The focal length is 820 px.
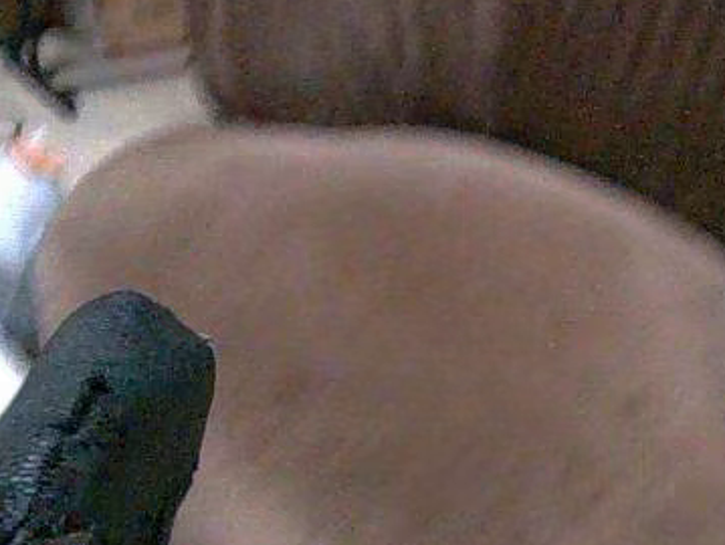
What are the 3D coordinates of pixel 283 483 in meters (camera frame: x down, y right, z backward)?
(0.114, -0.042, -0.448)

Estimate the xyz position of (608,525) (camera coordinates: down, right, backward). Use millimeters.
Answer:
(132, 128, -421)

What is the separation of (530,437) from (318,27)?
0.50 metres

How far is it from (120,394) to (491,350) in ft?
1.48

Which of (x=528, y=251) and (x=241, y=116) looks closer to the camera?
(x=528, y=251)

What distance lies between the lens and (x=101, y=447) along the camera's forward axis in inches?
2.81

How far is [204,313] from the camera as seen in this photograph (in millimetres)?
548

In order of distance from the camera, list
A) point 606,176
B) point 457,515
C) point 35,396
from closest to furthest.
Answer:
point 35,396 → point 457,515 → point 606,176

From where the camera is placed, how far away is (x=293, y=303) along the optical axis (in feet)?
1.79

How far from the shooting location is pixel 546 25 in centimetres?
77.8

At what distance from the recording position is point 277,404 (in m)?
0.48

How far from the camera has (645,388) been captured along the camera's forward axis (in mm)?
504

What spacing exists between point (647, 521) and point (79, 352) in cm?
40.3

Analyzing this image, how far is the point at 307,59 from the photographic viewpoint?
2.697 feet

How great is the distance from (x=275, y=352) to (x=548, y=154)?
1.396 ft

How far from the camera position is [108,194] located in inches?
27.73

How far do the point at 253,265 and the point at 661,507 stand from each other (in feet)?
1.01

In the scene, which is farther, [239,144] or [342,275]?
[239,144]

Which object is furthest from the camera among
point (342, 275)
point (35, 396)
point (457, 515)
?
point (342, 275)

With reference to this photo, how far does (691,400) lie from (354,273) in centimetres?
23.5

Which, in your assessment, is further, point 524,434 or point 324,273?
point 324,273

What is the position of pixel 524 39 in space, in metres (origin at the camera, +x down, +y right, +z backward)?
(-0.226, 0.157, -0.794)

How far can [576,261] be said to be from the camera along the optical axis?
62.4 cm
